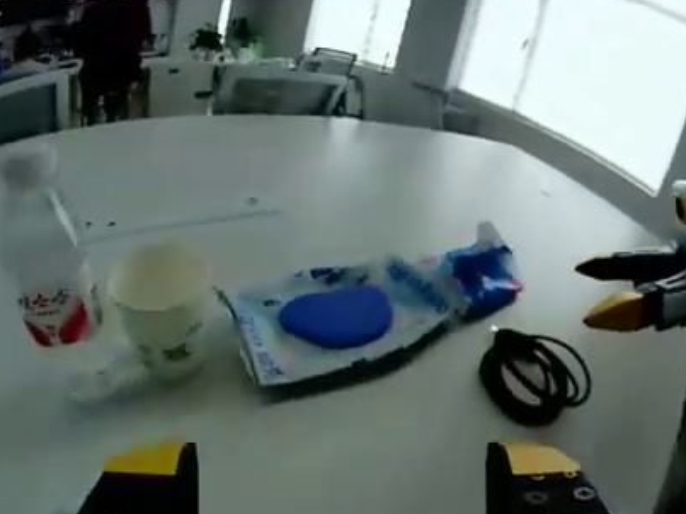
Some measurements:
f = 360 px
> what is the distance from camera to point (615, 388) minus the distance to point (55, 302)
[cm]
14.7 centimeters
> How far does point (547, 513) lie from the point of view of this shot? [cm]
5.7 centimeters
> Compare the depth of point (336, 45) and point (382, 325); which is closer to the camera?
point (382, 325)
